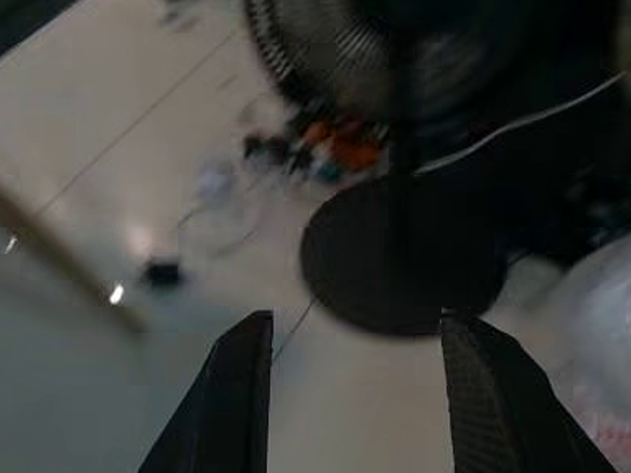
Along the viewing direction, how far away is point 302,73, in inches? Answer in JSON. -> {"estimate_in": 30.1}
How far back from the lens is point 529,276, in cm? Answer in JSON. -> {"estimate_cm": 97.2}
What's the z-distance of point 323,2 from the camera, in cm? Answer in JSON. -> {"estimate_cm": 72.4}
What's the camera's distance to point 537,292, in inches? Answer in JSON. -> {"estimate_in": 37.6}
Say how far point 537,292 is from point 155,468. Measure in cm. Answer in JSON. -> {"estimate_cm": 94.4}
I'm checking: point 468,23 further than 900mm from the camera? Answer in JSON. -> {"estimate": false}
